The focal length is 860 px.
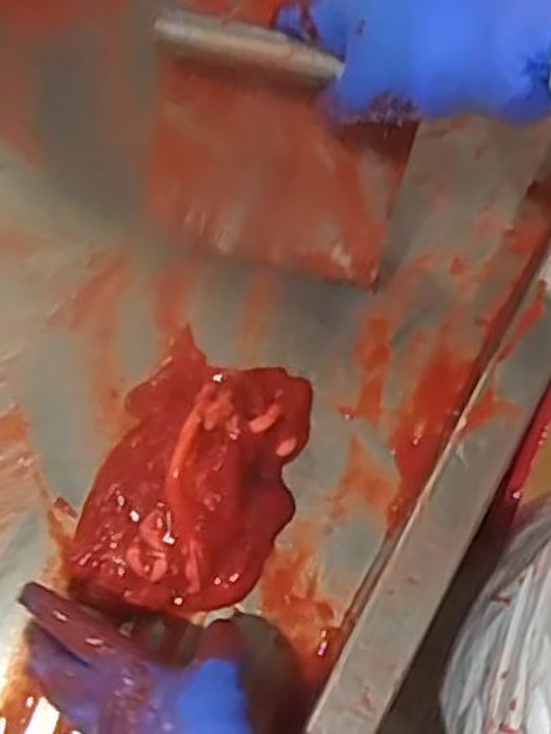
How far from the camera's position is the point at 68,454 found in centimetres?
55.8

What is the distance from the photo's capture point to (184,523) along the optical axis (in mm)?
512

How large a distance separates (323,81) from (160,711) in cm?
33.9

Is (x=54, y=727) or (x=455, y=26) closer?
(x=455, y=26)

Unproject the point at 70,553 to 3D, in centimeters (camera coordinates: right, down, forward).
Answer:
(-13.0, 12.0, 53.5)

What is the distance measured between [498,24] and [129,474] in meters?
0.319

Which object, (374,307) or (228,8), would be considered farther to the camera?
(228,8)

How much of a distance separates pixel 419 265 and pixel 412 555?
20.4 cm

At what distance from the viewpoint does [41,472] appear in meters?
0.556

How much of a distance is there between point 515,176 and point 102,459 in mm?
342

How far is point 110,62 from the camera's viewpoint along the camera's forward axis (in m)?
0.674

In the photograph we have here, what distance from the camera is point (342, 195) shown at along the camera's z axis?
1.778ft

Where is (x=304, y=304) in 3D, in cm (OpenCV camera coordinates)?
(2.0, -3.9, 58.3)

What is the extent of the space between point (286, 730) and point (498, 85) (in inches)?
14.53

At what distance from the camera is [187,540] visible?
514mm

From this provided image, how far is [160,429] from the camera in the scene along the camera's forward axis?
0.551 meters

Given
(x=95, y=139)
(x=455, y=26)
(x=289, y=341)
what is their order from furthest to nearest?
(x=95, y=139), (x=289, y=341), (x=455, y=26)

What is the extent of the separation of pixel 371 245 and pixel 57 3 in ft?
1.035

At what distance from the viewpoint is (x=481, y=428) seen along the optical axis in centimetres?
52.0

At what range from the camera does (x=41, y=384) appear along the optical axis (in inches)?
22.81

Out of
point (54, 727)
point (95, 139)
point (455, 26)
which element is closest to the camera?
point (455, 26)

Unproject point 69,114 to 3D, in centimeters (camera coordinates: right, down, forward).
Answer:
(-14.9, -17.8, 65.6)

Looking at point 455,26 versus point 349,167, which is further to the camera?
point 349,167
